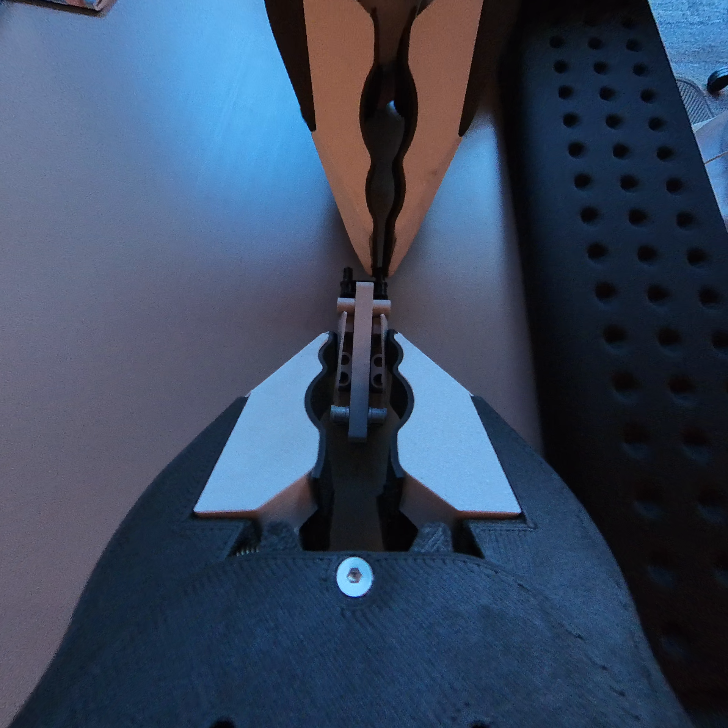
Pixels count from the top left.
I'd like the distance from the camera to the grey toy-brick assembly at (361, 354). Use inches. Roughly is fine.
5 inches
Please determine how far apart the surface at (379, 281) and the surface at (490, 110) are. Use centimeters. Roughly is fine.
16 centimeters
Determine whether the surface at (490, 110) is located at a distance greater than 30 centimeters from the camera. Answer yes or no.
no
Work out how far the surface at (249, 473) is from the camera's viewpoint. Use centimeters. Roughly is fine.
7 centimeters
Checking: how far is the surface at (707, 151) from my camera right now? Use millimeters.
192 millimeters
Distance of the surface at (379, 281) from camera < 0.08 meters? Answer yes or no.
no
